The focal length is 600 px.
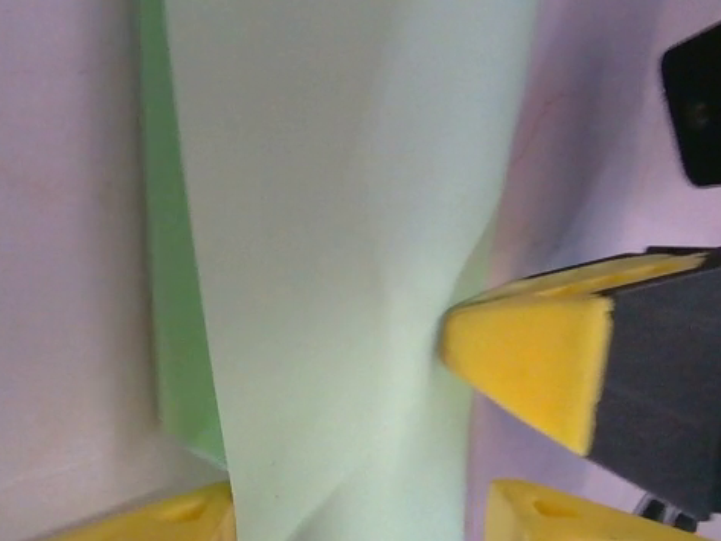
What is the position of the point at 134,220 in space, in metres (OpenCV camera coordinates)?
(-0.031, -0.007, 0.081)

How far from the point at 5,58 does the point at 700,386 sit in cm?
13.7

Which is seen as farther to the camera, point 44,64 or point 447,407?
point 447,407

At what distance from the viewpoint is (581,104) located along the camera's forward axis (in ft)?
0.602

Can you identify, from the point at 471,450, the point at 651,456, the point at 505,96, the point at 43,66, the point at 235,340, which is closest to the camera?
the point at 43,66

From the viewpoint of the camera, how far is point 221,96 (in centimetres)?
8.7

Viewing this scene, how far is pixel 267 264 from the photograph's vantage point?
0.332ft

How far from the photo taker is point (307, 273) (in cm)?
10.9

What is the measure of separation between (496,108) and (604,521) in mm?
102

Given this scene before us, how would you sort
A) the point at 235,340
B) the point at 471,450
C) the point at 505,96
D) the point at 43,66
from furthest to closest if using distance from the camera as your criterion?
the point at 471,450 → the point at 505,96 → the point at 235,340 → the point at 43,66

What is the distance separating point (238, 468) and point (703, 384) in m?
0.099

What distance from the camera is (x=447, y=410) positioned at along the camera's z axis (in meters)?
0.162

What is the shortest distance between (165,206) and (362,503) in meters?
0.089

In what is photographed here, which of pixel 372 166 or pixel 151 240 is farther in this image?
pixel 372 166

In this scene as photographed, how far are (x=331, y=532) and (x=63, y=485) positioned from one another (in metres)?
0.068

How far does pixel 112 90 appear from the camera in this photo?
7.5cm

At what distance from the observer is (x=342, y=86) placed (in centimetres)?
10.5

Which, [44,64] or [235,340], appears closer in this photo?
[44,64]

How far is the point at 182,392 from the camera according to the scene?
93mm

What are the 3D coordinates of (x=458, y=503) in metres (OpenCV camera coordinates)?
(0.030, 0.071, 0.180)

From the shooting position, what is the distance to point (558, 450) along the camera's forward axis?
24.2cm

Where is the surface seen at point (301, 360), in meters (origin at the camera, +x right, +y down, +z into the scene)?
(-0.011, 0.017, 0.113)
